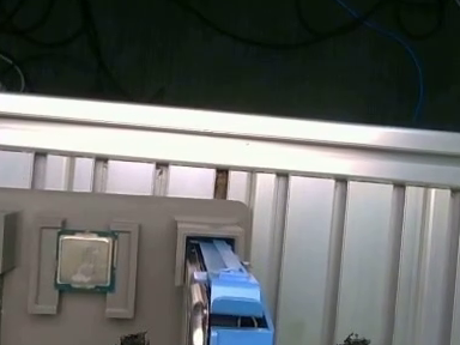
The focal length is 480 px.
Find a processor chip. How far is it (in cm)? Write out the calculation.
Position in the image: (84, 260)
Endpoints: (86, 290), (88, 231)
Apparent size = √((88 − 86)² + (290 − 231)²) = 59 px
Actual size ≈ 3.6 cm
Depth = focal length × actual size ÷ apparent size = 480 × 3.6 ÷ 59 = 29.3 cm
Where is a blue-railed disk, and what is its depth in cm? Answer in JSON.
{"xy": [224, 294], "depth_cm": 15.1}
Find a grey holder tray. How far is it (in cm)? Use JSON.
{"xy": [152, 216], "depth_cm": 30.2}
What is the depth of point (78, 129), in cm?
30.8
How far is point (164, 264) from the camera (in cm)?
30.0
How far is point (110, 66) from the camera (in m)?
1.123
